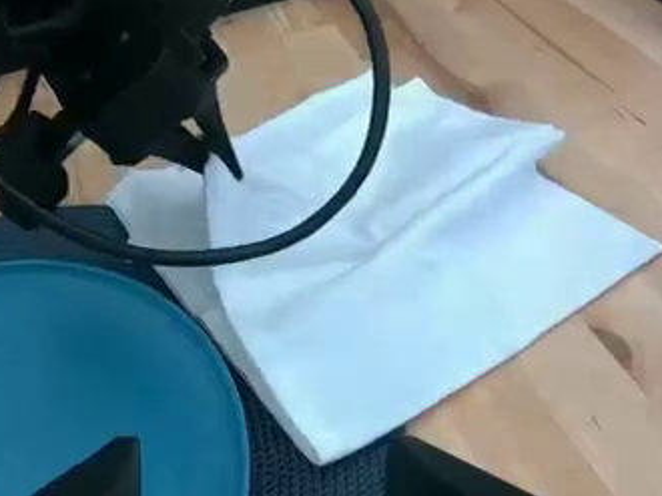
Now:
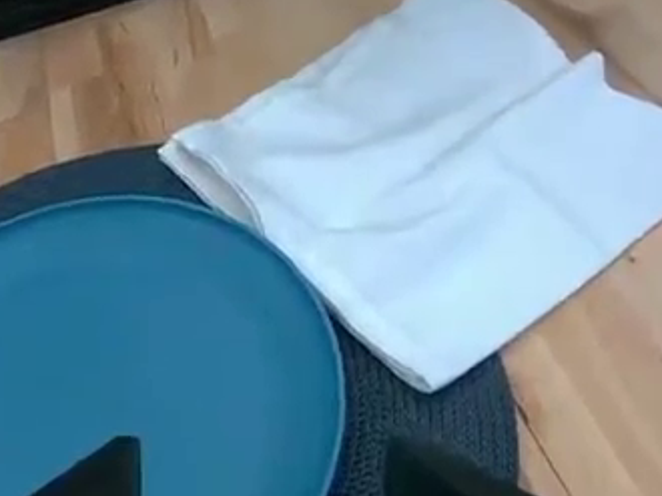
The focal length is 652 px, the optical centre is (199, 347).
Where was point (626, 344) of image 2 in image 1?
[522, 409]
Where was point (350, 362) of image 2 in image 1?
[253, 431]
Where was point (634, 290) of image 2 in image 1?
[529, 355]
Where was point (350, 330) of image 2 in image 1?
[259, 399]
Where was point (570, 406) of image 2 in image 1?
hidden
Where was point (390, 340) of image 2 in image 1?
[299, 408]
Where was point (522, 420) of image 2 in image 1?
hidden
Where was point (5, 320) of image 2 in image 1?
out of view
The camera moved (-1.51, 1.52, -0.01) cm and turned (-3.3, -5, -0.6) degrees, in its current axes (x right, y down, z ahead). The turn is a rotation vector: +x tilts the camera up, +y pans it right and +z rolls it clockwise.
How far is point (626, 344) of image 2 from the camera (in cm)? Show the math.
Match in image 1: (522, 409)
Lens distortion: small
With the camera's turn undone = (522, 409) rotated by (3.3, 5, 0.6) degrees = (594, 377)
Shift in y = 377 − 344 = 33 px
Pixels from centre = 377 − 347 = 30 px
Depth = (focal length × move down − pixels from centre × move ahead) ÷ shift = (652 × 1.52 − 30 × (-0.01)) ÷ 33 = (991.04 − (-0.3)) ÷ 33 = 991.34 ÷ 33 = 30.0 cm
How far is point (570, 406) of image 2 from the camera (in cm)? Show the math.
Match in image 1: hidden, so can't triangulate
Estimated depth ≈ 28.1 cm
